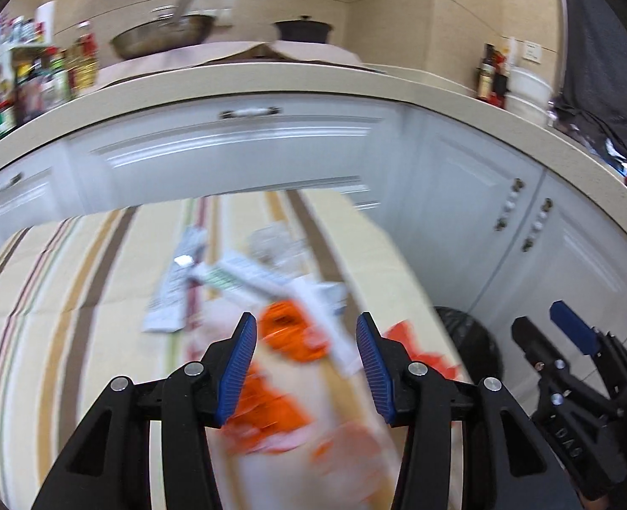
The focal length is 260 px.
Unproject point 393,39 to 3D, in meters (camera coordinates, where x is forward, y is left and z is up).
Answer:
(0.636, -0.279, 0.734)

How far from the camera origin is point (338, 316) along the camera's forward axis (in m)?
0.24

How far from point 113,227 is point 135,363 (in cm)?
25.7

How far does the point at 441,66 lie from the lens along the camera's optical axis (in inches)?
23.31

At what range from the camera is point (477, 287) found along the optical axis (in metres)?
0.53

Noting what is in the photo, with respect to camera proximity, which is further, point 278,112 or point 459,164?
point 459,164

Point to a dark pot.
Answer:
[302,28]

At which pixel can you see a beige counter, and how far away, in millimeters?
[264,83], 410 millimeters

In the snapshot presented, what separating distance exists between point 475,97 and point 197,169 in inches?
37.72

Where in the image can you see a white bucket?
(527, 92)

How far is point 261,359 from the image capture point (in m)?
0.20

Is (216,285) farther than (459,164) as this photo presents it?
No

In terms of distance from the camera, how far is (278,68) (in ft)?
1.31

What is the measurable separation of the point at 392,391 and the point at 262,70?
0.51 m

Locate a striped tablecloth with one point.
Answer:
[74,286]

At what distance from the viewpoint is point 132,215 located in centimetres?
35.1

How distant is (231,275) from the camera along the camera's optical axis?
251 mm

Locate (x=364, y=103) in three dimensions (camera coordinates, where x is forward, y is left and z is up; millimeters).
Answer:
(533, -122, 357)

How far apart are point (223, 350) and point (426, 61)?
0.87 meters

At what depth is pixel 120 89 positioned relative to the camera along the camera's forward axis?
290mm

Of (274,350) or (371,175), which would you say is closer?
(274,350)

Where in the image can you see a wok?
[163,34]
